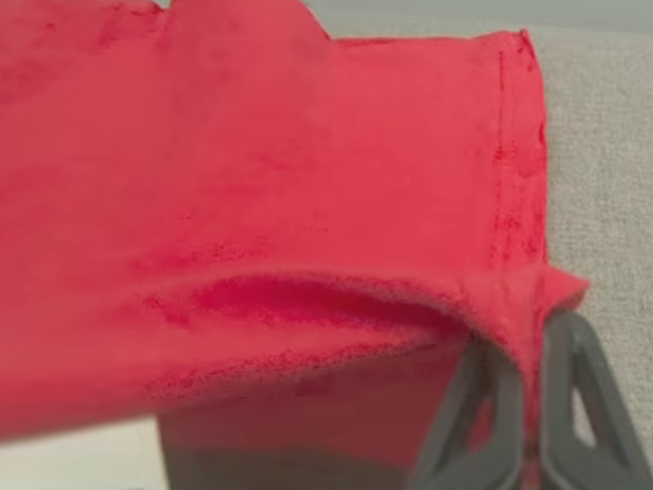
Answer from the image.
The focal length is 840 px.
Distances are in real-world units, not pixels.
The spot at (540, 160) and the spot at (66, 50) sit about 185 mm from each other.
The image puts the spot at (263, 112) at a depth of 285 mm.
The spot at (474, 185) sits 256 mm from the camera.
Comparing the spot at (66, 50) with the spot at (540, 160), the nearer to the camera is the spot at (540, 160).
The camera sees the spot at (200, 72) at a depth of 311 mm.
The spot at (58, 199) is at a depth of 260 mm.
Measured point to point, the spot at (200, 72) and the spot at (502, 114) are 107 mm apart.
